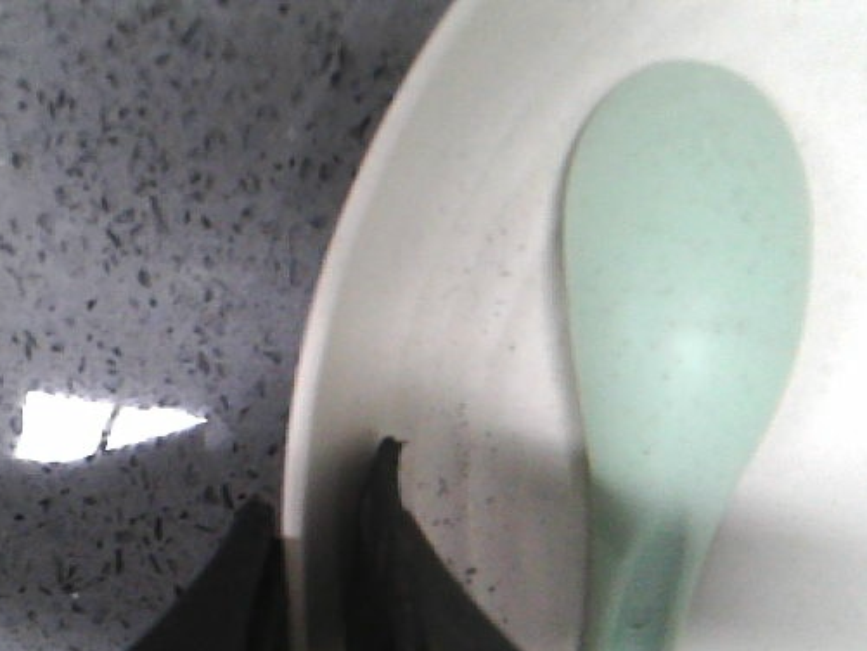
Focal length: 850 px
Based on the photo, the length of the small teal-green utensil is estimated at 8.9 centimeters.
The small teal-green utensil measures 3.2 centimeters across.
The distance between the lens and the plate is 13.5 centimeters.
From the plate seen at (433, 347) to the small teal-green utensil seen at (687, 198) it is 4.7 centimeters.
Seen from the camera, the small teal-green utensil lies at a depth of 13.5 centimeters.
